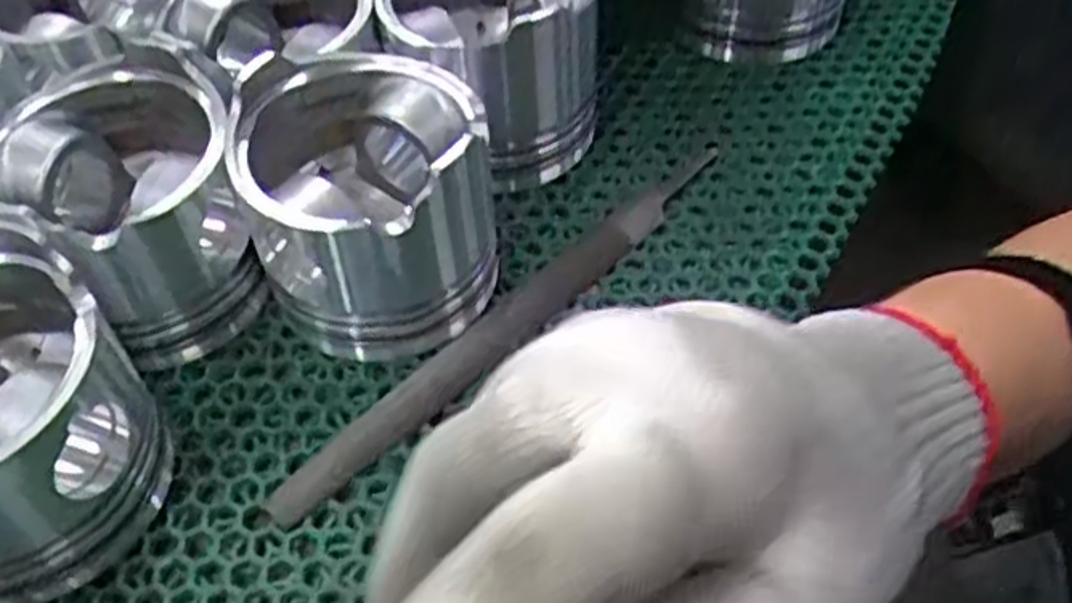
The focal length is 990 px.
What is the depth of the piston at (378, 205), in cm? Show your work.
Opposite edges: (360, 51), (360, 360)
Real span: about 11.8 cm
Span in pixels = 360 - 51 = 309 px
Depth = focal length * real span / span in pixels = 990 * 11.8 / 309 = 37.8 cm
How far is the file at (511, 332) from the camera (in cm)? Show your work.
Opposite edges: (271, 519), (717, 154)
Real span: about 22.9 cm
Span in pixels = sqrt((717 - 271)^2 + (519 - 154)^2) = 576 px
Depth = focal length * real span / span in pixels = 990 * 22.9 / 576 = 39.4 cm
